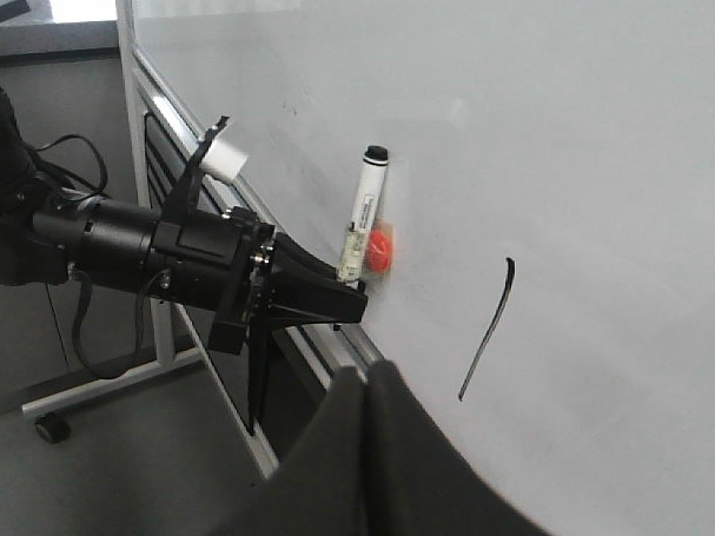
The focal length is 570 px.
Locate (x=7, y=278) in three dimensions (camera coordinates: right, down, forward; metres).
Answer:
(-0.211, 0.006, 0.356)

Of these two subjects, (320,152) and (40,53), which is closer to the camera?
(320,152)

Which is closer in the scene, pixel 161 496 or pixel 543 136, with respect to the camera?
pixel 543 136

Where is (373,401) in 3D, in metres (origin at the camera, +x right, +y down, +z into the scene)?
(0.003, 0.022, 0.094)

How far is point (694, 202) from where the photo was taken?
0.20 m

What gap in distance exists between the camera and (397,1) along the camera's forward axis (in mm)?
308

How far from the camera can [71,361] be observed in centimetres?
123.8

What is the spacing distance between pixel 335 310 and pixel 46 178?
0.19 meters

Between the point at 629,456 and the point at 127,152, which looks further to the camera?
the point at 127,152

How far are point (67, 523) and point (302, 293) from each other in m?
1.05

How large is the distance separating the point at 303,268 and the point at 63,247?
14.2cm

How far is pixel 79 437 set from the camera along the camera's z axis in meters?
1.29

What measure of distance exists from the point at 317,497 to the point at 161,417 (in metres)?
1.39

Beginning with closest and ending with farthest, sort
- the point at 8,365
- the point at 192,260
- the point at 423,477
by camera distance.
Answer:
the point at 423,477, the point at 192,260, the point at 8,365

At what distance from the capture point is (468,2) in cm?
26.5

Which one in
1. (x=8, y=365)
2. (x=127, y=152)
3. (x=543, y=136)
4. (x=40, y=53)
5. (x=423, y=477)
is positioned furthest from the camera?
(x=8, y=365)

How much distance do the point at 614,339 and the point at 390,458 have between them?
0.19 metres

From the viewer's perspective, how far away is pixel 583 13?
0.22 metres

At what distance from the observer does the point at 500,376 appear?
31.3 cm

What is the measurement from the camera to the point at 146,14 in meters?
0.72

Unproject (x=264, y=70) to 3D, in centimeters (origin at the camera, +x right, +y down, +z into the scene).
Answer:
(-7.6, -16.2, 47.1)

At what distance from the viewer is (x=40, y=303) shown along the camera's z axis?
3.589ft

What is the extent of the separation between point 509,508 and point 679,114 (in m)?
0.18
